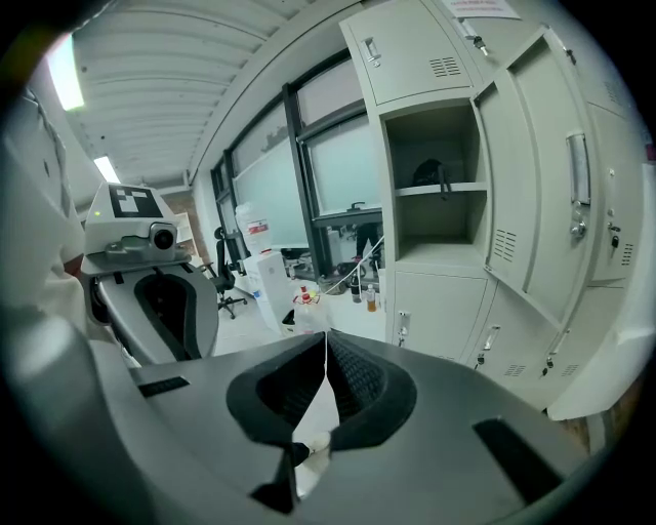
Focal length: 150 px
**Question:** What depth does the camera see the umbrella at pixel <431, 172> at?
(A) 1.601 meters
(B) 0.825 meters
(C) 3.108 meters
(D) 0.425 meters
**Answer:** (D)

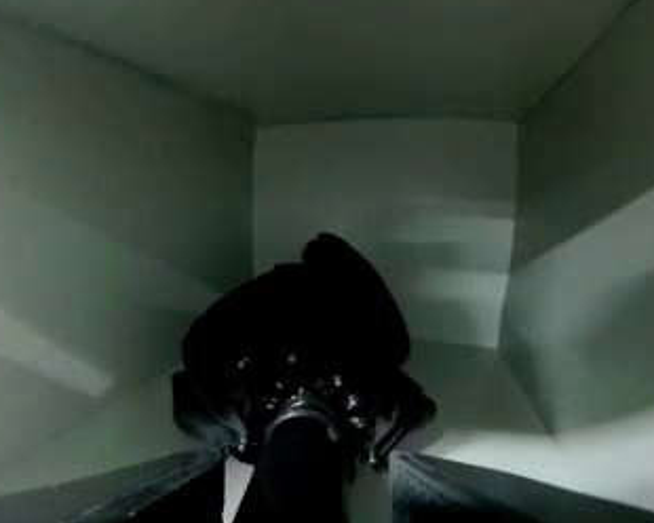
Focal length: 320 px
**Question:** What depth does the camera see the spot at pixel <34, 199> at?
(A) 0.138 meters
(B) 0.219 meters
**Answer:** (A)

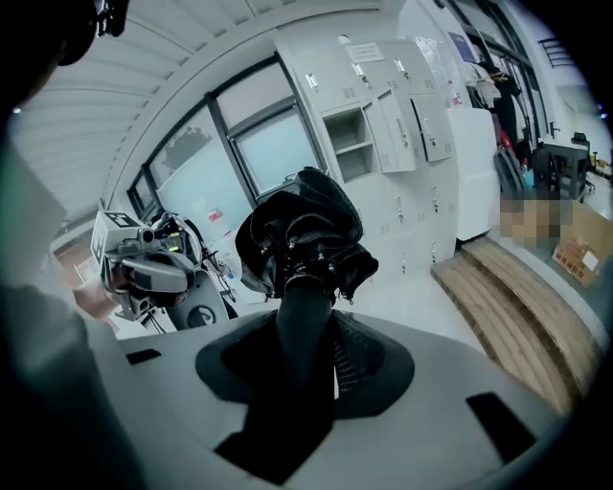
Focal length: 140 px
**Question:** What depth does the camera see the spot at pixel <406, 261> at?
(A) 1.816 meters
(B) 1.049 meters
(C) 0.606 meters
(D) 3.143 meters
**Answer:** (B)

